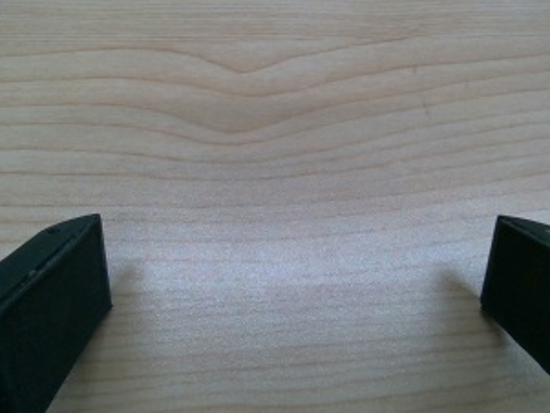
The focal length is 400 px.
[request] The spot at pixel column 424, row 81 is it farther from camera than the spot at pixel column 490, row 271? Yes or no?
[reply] yes
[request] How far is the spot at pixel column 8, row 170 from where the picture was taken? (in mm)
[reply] 115
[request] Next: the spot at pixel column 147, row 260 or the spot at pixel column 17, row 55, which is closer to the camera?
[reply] spot at pixel column 147, row 260
